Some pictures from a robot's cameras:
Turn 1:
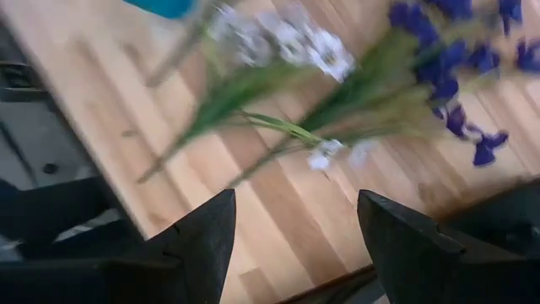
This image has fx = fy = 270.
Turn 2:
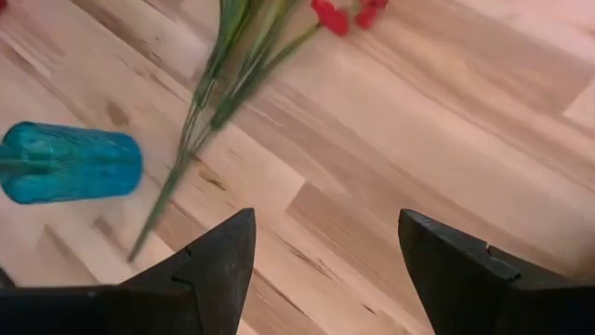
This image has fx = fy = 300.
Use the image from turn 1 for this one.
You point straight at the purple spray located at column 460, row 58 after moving 12.8 cm to the right and 5.0 cm up.
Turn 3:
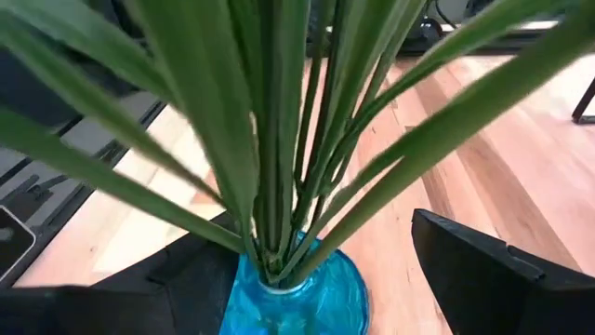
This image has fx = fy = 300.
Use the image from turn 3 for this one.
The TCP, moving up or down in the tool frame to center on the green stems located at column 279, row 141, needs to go 3.8 cm up.
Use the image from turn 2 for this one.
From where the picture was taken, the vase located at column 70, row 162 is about 23.3 cm away.
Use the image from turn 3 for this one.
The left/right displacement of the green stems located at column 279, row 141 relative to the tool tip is 1.6 cm to the left.
